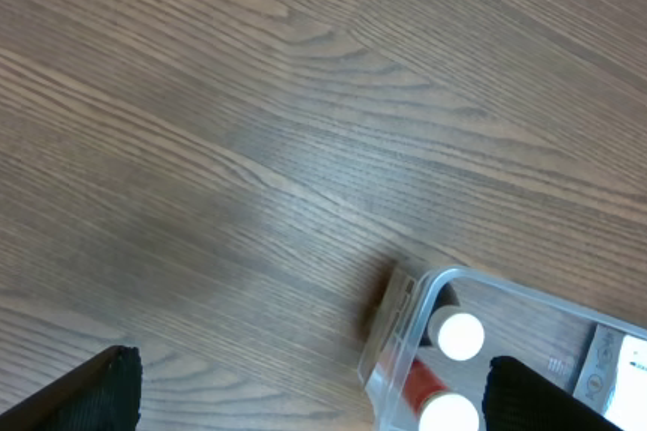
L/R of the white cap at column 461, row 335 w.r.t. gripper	right
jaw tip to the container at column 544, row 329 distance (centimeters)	40.6
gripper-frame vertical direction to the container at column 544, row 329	down
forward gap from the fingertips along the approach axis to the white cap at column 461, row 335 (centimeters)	16.0
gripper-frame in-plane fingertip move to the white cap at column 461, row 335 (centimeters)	9.2 to the right and 13.2 down
